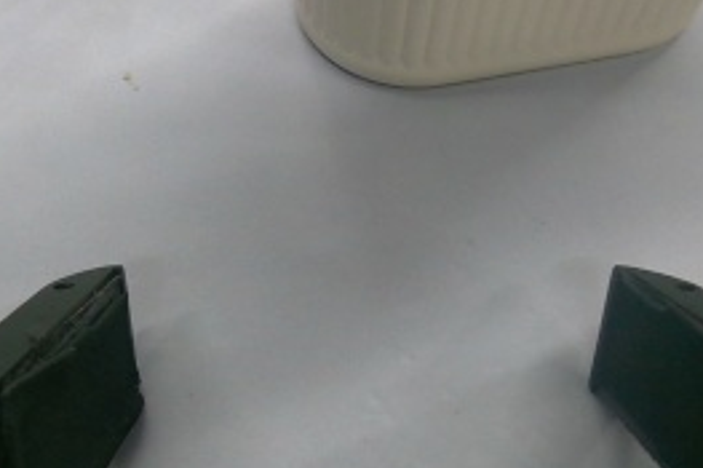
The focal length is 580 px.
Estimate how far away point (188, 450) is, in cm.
9.9
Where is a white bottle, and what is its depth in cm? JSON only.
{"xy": [418, 36], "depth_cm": 11.7}
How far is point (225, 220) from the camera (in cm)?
11.7
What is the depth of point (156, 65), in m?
0.134
